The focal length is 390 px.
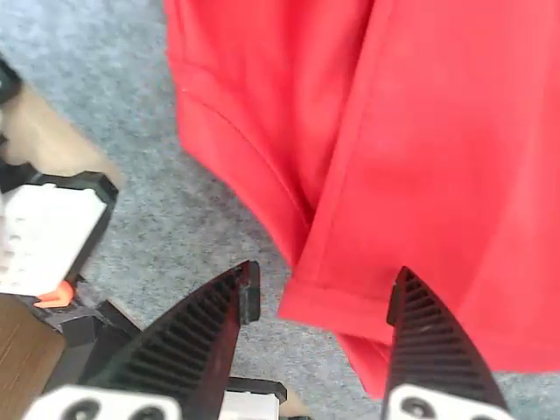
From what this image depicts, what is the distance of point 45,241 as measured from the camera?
156mm

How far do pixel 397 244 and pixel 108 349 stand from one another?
0.518ft

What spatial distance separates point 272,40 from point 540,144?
0.329 feet

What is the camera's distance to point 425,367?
3.38 inches

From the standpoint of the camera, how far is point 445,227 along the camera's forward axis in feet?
0.527

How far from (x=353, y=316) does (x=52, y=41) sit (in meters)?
0.148

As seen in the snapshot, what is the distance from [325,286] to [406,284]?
0.168 feet

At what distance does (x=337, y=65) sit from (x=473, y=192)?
74mm

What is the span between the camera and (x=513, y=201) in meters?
0.153

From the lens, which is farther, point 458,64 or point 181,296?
point 181,296

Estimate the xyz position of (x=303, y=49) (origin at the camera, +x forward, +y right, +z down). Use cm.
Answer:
(12.3, 0.5, -5.0)

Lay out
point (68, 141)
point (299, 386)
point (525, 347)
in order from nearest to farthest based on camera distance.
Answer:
point (68, 141) < point (525, 347) < point (299, 386)

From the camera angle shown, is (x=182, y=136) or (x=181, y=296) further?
(x=181, y=296)

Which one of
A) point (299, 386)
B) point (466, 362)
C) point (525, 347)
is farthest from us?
point (299, 386)

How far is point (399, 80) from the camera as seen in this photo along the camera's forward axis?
131 millimetres

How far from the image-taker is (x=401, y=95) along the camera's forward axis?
13.3 cm

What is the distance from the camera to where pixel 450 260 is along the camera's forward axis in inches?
6.60

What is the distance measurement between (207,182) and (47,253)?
0.071m

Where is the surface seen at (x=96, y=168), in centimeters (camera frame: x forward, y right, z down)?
(15.5, -7.5, -1.6)

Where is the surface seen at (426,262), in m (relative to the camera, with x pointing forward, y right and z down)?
(0.167, 0.058, 0.022)

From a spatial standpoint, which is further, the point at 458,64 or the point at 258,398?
the point at 258,398

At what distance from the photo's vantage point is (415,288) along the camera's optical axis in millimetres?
121

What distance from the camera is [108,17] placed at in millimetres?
120
